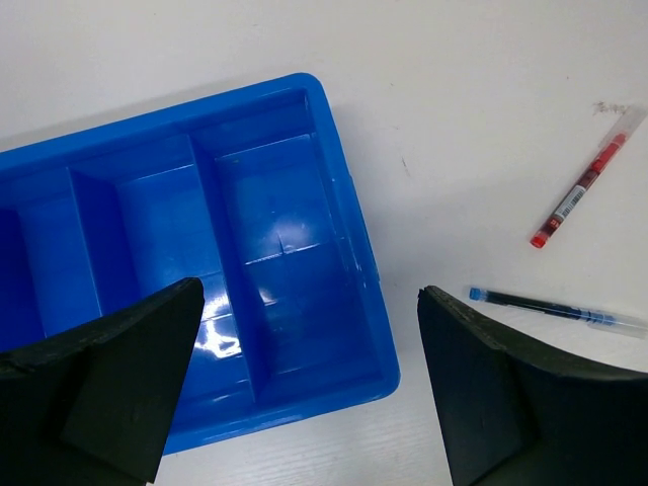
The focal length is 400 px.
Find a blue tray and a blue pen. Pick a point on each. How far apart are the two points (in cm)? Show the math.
Blue tray: at (226, 189), depth ≈ 31.7 cm
Blue pen: at (605, 321), depth ≈ 30.9 cm
Difference across the image ≈ 31.7 cm
Depth difference = 31.7 − 30.9 = 0.8 cm
Total distance = √(difference across the image² + depth difference²) = √(31.7² + 0.8²) = 31.7 cm
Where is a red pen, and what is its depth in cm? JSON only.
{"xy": [633, 116], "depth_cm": 32.1}
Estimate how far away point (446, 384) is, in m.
0.12
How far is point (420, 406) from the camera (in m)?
0.31
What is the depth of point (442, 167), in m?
0.32
